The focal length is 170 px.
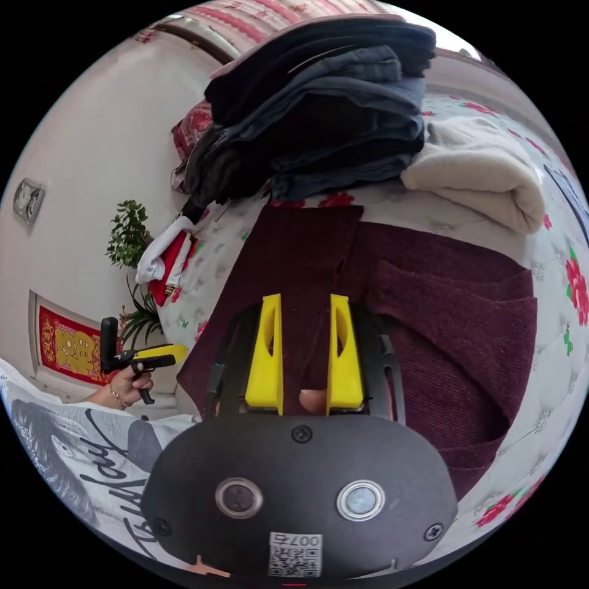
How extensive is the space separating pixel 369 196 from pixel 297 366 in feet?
1.247

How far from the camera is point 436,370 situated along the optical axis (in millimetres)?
161

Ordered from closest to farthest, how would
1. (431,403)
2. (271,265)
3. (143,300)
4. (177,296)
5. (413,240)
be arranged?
(431,403)
(413,240)
(271,265)
(177,296)
(143,300)

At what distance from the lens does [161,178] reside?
0.989m

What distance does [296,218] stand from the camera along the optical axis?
0.391m

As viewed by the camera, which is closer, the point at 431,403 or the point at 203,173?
the point at 431,403

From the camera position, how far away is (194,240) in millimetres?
766

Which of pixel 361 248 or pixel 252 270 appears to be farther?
pixel 252 270

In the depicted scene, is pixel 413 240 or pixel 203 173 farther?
pixel 203 173

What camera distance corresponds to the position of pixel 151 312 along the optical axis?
1.272 m

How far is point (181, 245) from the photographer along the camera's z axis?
67.7cm

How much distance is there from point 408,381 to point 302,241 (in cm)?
31.6

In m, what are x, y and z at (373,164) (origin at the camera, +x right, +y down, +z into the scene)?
(0.167, -0.287, 0.279)

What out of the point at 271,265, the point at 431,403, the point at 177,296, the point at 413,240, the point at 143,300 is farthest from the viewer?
the point at 143,300

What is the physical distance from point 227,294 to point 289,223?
23.7cm

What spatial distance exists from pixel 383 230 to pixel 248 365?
0.994 feet

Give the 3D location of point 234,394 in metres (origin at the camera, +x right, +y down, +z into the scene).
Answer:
(-0.024, 0.038, 0.061)

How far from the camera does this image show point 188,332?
19.27 inches

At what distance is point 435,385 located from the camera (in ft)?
0.509

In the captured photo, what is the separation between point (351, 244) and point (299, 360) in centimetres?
21.8

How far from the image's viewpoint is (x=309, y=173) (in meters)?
0.367

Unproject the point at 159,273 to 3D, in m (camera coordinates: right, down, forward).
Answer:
(-0.599, -0.115, 0.618)

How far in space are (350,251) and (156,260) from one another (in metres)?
0.779
